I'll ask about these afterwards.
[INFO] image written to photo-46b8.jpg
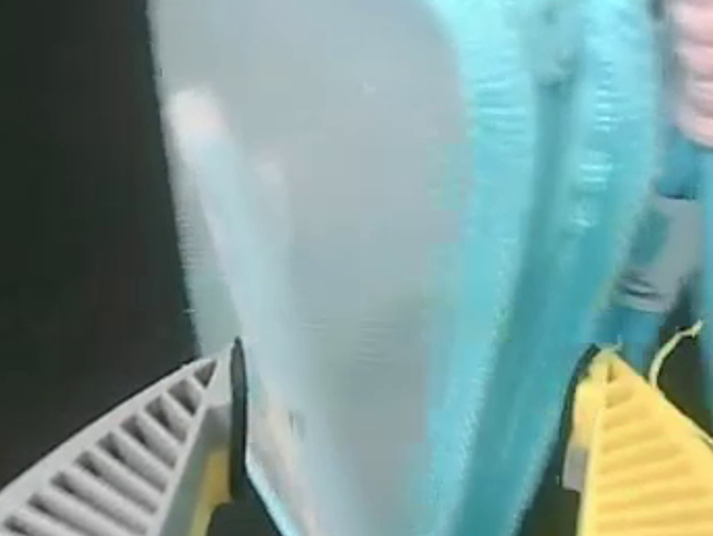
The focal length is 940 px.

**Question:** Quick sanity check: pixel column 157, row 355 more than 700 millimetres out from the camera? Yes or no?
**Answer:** No.

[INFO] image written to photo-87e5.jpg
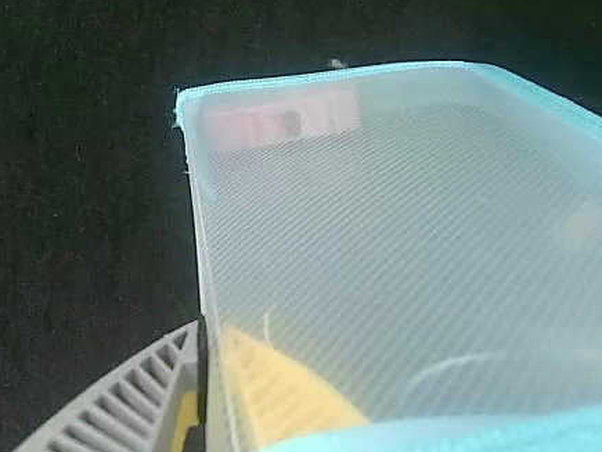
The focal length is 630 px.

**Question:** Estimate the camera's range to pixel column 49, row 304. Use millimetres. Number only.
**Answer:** 248

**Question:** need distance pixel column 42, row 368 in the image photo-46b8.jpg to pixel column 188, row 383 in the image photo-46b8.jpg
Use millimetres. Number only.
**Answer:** 236

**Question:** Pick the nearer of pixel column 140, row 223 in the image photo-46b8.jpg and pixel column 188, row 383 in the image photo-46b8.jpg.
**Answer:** pixel column 188, row 383 in the image photo-46b8.jpg

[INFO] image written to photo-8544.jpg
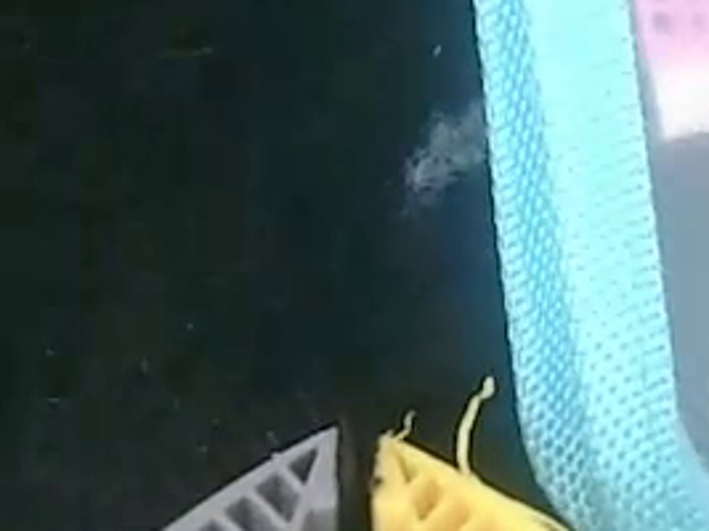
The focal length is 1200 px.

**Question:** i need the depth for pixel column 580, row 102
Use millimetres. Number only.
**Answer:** 122

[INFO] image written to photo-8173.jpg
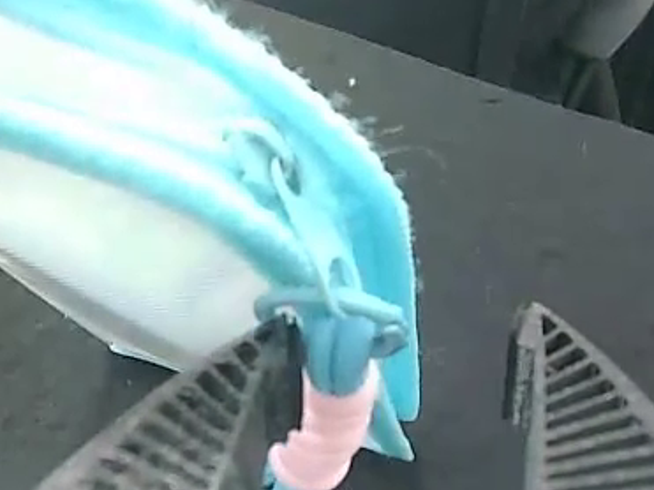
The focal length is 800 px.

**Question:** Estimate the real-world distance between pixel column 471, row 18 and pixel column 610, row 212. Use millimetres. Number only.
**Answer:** 330

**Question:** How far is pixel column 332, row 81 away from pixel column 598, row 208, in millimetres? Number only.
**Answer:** 158

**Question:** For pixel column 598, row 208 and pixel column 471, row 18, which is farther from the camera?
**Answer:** pixel column 471, row 18

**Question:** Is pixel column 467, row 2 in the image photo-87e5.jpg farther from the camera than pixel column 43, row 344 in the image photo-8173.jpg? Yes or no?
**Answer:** No.

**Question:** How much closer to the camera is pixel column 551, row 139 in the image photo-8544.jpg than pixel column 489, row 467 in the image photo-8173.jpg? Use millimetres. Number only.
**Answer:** 149

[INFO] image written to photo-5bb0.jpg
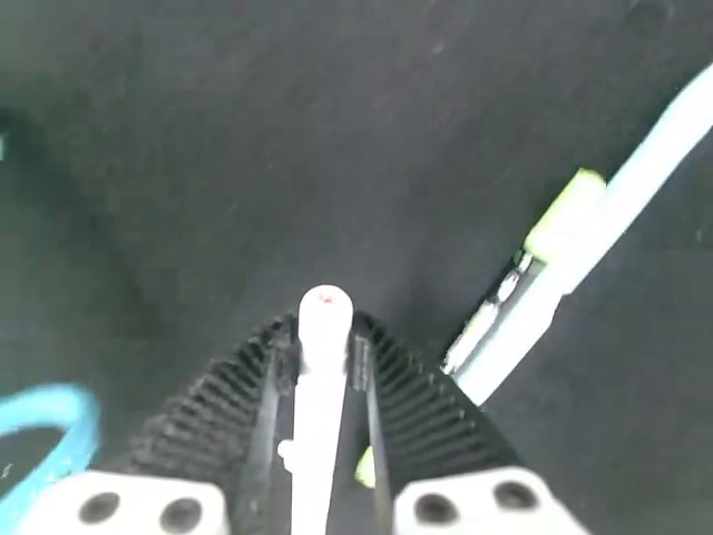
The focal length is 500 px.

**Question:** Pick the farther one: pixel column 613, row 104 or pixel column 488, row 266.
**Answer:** pixel column 488, row 266

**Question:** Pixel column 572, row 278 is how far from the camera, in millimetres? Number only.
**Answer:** 154

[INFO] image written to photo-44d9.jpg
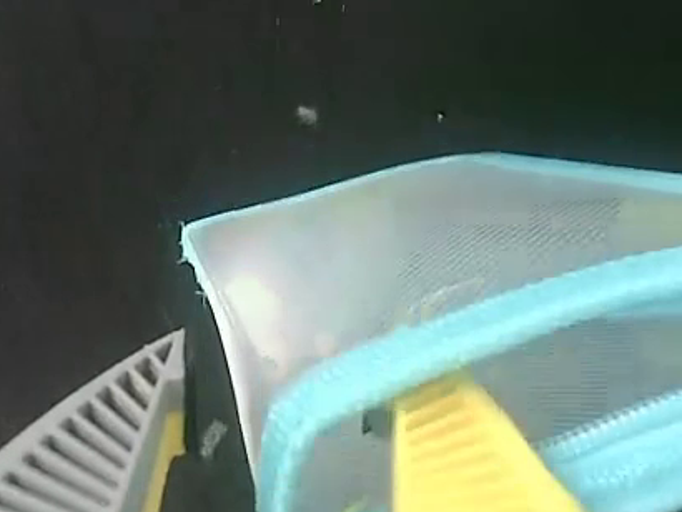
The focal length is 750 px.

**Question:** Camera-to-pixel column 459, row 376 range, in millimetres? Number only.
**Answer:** 124

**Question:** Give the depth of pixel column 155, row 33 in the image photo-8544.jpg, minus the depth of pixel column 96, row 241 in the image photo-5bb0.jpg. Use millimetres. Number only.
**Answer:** -24

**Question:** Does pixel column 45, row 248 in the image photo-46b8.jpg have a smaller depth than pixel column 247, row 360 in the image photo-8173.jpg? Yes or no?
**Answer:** No.

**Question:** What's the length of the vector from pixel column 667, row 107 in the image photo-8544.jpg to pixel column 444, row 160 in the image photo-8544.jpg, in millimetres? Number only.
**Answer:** 27

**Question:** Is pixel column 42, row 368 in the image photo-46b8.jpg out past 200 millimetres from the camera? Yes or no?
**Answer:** Yes.

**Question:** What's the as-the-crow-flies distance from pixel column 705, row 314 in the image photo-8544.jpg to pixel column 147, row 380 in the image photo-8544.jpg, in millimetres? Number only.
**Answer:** 64

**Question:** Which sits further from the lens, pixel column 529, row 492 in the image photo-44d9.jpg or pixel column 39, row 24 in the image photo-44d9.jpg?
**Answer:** pixel column 39, row 24 in the image photo-44d9.jpg

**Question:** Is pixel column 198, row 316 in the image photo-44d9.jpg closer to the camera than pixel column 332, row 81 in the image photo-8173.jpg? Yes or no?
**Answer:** Yes.

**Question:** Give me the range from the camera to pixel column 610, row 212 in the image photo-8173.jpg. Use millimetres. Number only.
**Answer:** 371

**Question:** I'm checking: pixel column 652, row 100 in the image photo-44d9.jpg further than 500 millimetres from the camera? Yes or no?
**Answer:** No.

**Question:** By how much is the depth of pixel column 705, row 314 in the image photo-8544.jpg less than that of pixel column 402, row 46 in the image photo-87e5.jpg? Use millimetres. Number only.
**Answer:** 113

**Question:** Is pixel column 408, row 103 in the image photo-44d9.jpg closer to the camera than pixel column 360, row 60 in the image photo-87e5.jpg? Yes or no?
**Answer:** No.

